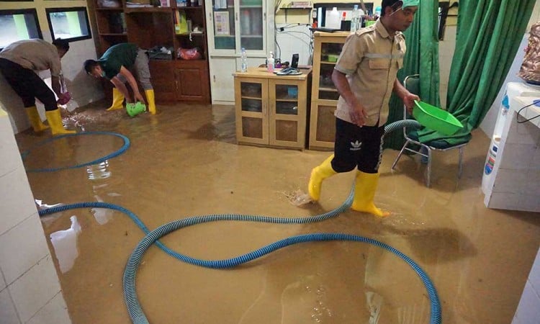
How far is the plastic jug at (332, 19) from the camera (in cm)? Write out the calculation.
Edges: (334, 7), (334, 29)
True size ≈ 27.3 cm
Size in pixels = 29 − 7 = 22 px
Focal length ≈ 360 px
Depth = focal length × true size ÷ size in pixels = 360 × 27.3 ÷ 22 = 446.7 cm
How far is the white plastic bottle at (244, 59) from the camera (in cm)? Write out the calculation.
Edges: (243, 47), (244, 71)
True size ≈ 24.5 cm
Size in pixels = √((244 − 243)² + (71 − 47)²) = 24 px
Depth = focal length × true size ÷ size in pixels = 360 × 24.5 ÷ 24 = 367.5 cm
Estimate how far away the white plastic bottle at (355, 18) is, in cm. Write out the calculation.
Edges: (356, 4), (355, 31)
True size ≈ 24.3 cm
Size in pixels = √((356 − 355)² + (31 − 4)²) = 27 px
Depth = focal length × true size ÷ size in pixels = 360 × 24.3 ÷ 27 = 324.0 cm
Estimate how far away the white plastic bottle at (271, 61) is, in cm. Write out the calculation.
Edges: (271, 51), (270, 72)
True size ≈ 21.3 cm
Size in pixels = √((271 − 270)² + (72 − 51)²) = 21 px
Depth = focal length × true size ÷ size in pixels = 360 × 21.3 ÷ 21 = 365.1 cm
